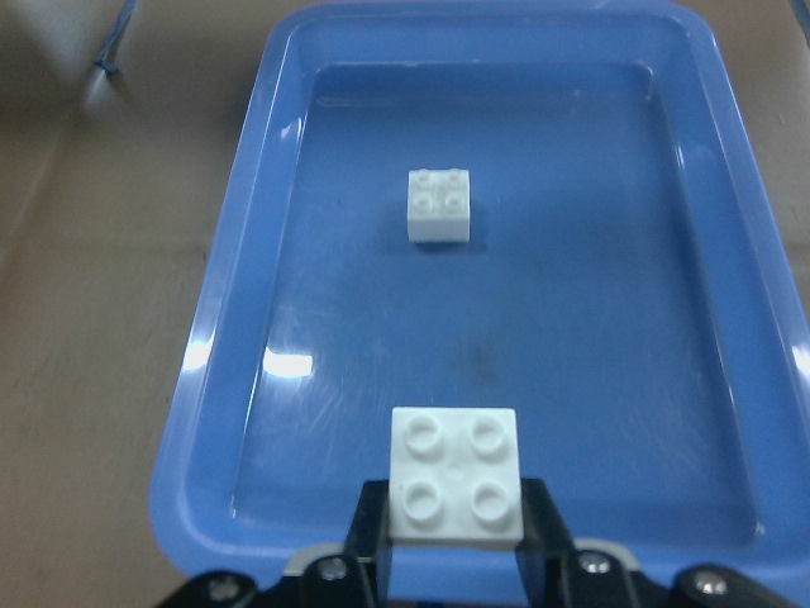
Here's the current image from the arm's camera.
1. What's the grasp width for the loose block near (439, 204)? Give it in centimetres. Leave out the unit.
3
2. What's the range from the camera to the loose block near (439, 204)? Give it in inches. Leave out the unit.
12
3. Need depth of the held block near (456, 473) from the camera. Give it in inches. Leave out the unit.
6
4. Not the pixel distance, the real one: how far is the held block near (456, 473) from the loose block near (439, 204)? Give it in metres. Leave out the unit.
0.18
